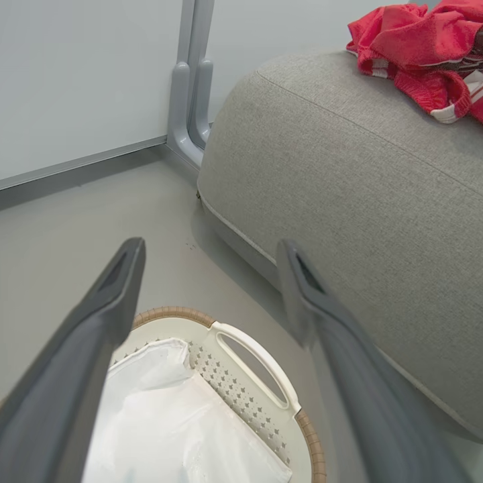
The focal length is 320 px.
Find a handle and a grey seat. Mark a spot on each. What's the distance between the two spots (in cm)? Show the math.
Handle: pixel (289, 404), depth ≈ 31.4 cm
Grey seat: pixel (459, 225), depth ≈ 30.8 cm
Offset in the image plane ≈ 24.2 cm
Depth offset = 31.4 − 30.8 = 0.6 cm
Total distance = √(offset in the image plane² + depth offset²) = √(24.2² + 0.6²) = 24.2 cm
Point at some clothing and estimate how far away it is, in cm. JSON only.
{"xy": [411, 44], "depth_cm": 33.7}
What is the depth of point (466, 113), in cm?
34.7
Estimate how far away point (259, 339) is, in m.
0.523
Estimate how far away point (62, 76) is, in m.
0.518
